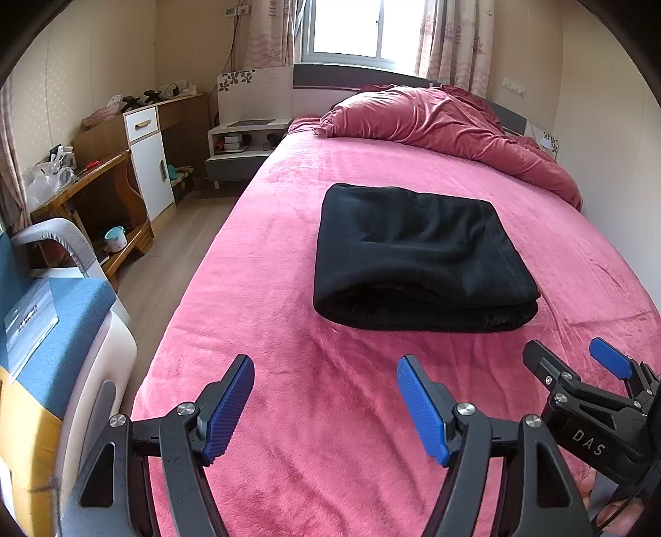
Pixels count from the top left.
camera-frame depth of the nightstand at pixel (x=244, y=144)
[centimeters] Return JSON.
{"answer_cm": 149.8}
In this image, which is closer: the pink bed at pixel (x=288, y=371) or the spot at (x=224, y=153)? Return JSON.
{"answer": "pink bed at pixel (x=288, y=371)"}
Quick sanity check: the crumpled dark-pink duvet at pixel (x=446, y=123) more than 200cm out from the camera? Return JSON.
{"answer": false}
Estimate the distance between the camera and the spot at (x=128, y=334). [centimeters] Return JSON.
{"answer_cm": 59.4}
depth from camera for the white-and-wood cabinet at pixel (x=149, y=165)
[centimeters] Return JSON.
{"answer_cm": 101.7}
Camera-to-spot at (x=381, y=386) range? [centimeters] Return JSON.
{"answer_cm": 21.9}
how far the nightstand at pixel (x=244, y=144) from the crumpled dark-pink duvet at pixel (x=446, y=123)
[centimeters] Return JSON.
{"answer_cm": 130.1}
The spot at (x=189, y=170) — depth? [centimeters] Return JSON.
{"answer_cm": 153.1}
